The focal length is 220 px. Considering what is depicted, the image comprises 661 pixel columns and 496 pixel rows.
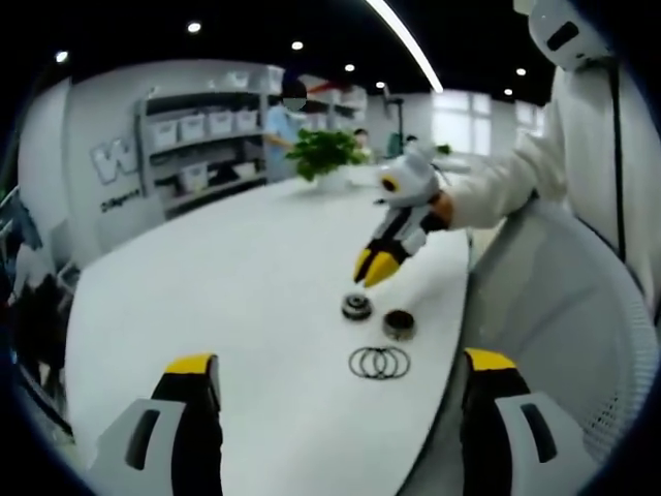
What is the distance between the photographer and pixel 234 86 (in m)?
1.69

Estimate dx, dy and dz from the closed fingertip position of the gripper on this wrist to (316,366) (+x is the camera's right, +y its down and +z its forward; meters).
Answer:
(-0.025, 0.071, 0.117)

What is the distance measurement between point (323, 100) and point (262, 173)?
1768mm

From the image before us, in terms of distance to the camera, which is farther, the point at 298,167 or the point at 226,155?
the point at 226,155

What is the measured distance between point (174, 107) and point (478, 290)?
2.86 metres

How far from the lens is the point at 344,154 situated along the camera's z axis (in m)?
0.84

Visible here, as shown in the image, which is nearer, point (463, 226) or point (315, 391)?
point (315, 391)

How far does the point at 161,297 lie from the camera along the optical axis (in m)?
0.35

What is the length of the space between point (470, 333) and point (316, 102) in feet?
12.61

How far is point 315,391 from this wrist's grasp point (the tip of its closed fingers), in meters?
0.13

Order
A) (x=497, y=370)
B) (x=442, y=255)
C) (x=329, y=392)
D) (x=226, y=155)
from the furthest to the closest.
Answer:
1. (x=226, y=155)
2. (x=442, y=255)
3. (x=329, y=392)
4. (x=497, y=370)

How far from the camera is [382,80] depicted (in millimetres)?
3963

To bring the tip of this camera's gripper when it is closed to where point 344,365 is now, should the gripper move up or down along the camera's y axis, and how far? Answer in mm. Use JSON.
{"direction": "down", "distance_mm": 69}

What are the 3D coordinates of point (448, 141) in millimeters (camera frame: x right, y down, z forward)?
(2531, -2538, 3957)

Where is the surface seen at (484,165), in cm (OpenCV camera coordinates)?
(24.9, -14.8, 28.2)

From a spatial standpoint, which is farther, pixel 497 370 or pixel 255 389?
pixel 255 389

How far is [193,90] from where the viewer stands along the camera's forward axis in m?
1.34

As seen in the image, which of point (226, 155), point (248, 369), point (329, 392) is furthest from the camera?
point (226, 155)

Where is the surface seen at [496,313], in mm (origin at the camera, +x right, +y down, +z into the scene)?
(235, 86, 250)

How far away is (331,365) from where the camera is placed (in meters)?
0.23

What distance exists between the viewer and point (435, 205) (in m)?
0.27

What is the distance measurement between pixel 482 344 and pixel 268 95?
2.93 metres

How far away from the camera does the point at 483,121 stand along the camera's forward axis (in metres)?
3.31

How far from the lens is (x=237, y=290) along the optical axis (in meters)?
0.37

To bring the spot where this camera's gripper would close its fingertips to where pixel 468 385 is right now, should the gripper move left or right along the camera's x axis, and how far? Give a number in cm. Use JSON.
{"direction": "right", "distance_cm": 5.8}

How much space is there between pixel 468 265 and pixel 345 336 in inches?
12.05

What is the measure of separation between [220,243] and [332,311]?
421mm
